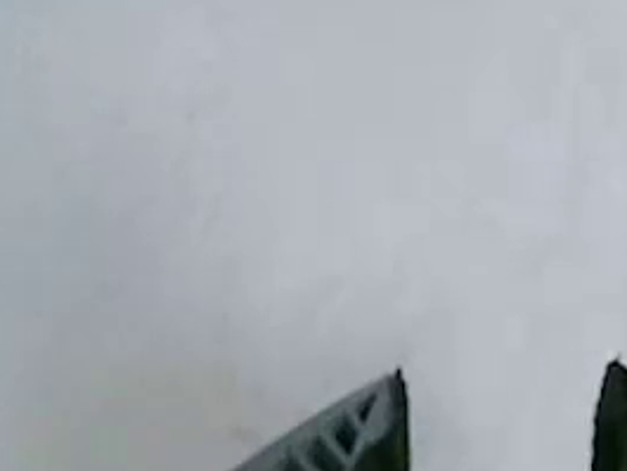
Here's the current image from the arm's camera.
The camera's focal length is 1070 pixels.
the spot at pixel (476, 76) or the spot at pixel (576, 441) in front: spot at pixel (576, 441)
the spot at pixel (559, 420) observed depth (centimetres): 18.8
the spot at pixel (583, 299) camera depth (centimetres): 19.6
the spot at pixel (559, 420) ↔ the spot at pixel (476, 76) distance (centimetres): 7.4
the spot at pixel (306, 304) depth (from camera) (centimetres): 20.7
the spot at pixel (287, 110) depth (centimetres): 22.7
the spot at pixel (119, 384) distance from lens (centimetres): 20.8
